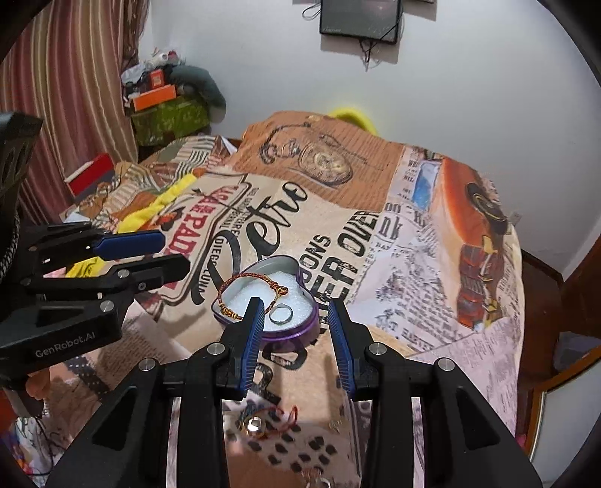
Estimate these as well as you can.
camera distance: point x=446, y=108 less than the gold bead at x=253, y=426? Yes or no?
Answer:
no
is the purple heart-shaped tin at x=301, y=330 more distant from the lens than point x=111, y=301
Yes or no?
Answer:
yes
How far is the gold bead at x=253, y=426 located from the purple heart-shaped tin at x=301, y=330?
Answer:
about 9.2 centimeters
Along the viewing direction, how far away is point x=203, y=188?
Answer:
about 41.9 centimeters
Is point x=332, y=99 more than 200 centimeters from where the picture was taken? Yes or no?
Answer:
no
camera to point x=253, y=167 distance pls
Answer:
about 47.2 centimeters
